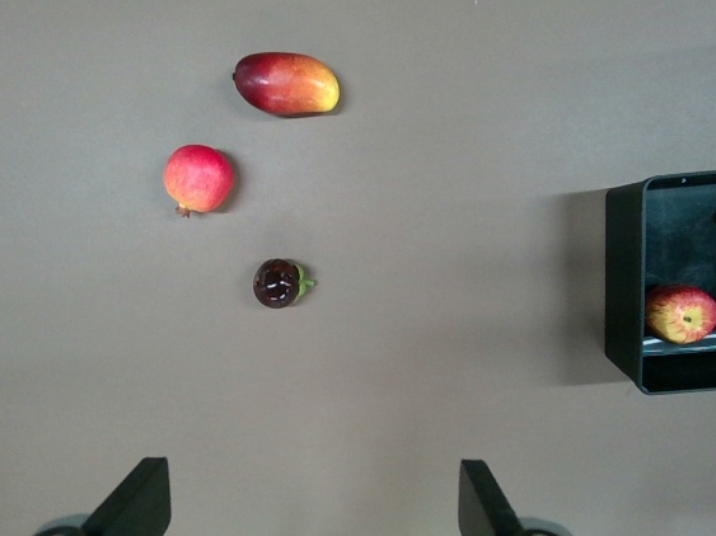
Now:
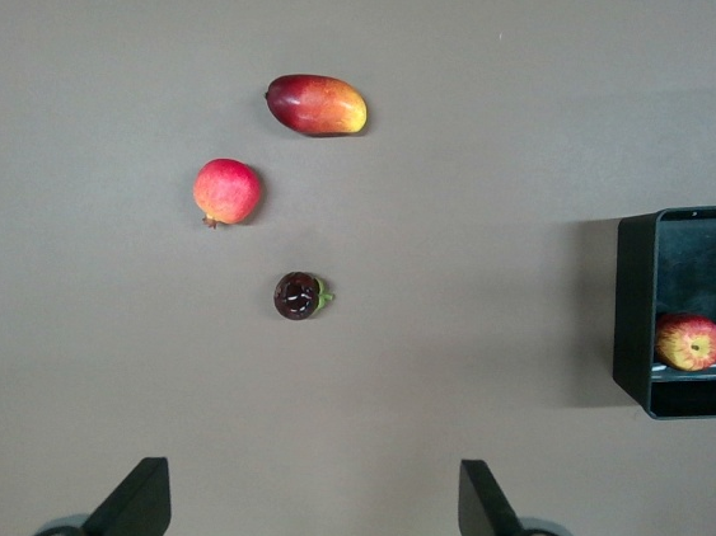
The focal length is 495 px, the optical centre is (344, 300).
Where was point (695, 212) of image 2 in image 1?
[683, 179]
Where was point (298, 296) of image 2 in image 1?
[277, 284]
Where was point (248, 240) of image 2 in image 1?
[225, 228]
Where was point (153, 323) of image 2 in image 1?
[132, 317]
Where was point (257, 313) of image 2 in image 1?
[238, 303]
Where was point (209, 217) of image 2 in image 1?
[181, 206]
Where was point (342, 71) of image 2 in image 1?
[312, 47]
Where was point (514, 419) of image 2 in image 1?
[505, 400]
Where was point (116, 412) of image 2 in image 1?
[101, 409]
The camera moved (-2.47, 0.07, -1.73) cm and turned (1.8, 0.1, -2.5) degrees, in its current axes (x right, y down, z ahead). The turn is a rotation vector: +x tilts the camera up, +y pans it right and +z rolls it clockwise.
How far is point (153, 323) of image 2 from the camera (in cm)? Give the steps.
Same point in image 1: (132, 317)
Lens distortion: small
Corrected for the turn = (132, 317) rotated by (-1.8, -0.1, 2.5) degrees = (130, 323)
Parallax in x = 130 - 153 = -23 px
Pixels from centre = 130 - 344 = -214 px
Depth = (focal length * move right - pixels from centre * move ahead) / parallax = (495 * (-2.47) - (-214) * (-1.73)) / (-23) = (-1222.65 - 370.22) / (-23) = -1592.87 / (-23) = 69.3 cm
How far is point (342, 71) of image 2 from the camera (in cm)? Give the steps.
Same point in image 1: (312, 47)
Lens distortion: small
Corrected for the turn = (312, 47) rotated by (-1.8, -0.1, 2.5) degrees = (322, 65)
Parallax in x = 322 - 342 = -20 px
Pixels from centre = 322 - 344 = -22 px
Depth = (focal length * move right - pixels from centre * move ahead) / parallax = (495 * (-2.47) - (-22) * (-1.73)) / (-20) = (-1222.65 - 38.06) / (-20) = -1260.71 / (-20) = 63.0 cm
